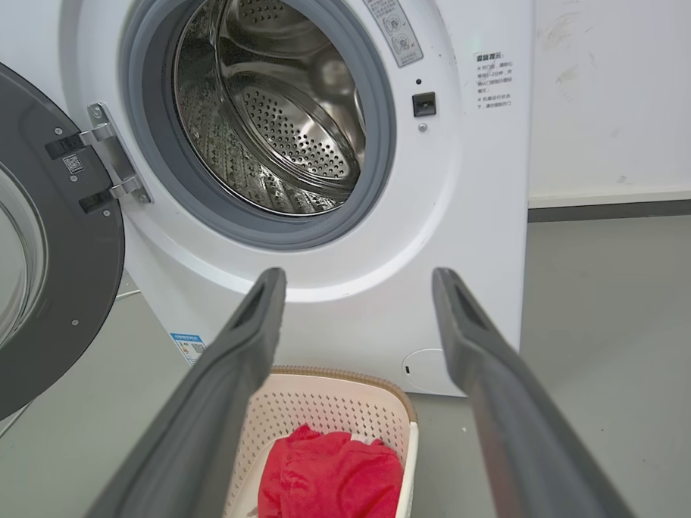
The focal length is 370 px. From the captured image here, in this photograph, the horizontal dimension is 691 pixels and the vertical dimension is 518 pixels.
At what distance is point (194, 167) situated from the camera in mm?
554

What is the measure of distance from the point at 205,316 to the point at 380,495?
15.48 inches

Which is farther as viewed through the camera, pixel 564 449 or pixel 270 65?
pixel 270 65

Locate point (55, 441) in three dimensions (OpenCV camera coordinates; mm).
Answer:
(-597, 377, 759)

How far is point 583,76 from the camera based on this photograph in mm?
805

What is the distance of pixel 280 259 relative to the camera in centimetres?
55.1

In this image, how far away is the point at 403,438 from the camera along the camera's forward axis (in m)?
0.533

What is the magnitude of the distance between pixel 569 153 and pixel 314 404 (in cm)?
82.5

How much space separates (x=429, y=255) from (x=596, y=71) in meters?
0.686

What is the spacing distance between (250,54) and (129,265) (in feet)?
1.598

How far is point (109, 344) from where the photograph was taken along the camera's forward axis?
1.002 metres

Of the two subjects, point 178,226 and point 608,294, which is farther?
point 608,294

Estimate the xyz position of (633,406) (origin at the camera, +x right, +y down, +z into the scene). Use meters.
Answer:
(0.452, 0.232, 0.568)

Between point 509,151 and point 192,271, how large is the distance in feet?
1.566

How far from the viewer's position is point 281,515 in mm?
463

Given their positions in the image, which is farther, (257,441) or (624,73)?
(624,73)

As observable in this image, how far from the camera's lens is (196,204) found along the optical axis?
54.0 centimetres

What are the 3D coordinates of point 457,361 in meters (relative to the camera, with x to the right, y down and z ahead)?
(0.027, 0.025, 0.090)

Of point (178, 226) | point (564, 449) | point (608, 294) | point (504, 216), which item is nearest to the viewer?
point (564, 449)

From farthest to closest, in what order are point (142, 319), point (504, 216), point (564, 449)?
point (142, 319) → point (504, 216) → point (564, 449)

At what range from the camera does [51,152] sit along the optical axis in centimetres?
44.5

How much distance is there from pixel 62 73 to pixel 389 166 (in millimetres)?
417

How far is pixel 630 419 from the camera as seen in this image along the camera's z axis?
21.76 inches
